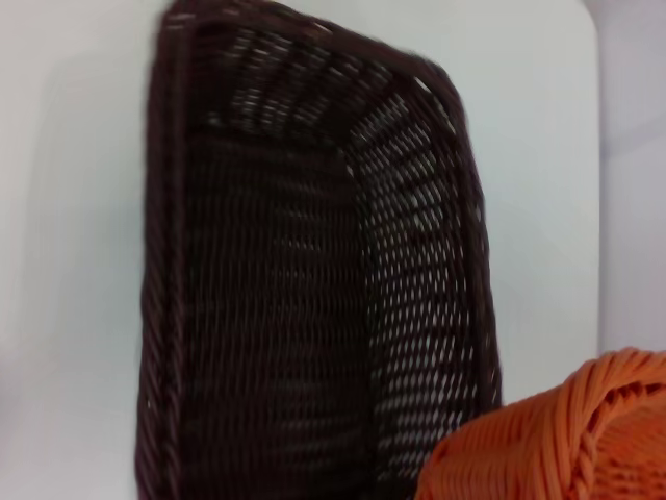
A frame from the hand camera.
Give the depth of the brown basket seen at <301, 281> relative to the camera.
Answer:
I'd say 395 mm.
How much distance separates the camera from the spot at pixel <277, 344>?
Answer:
Roughly 377 mm.
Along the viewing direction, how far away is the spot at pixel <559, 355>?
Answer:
Estimated at 519 mm.
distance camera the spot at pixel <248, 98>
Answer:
Estimated at 366 mm.
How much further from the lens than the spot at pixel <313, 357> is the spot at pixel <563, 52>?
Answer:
The spot at pixel <563, 52> is 202 mm farther back.
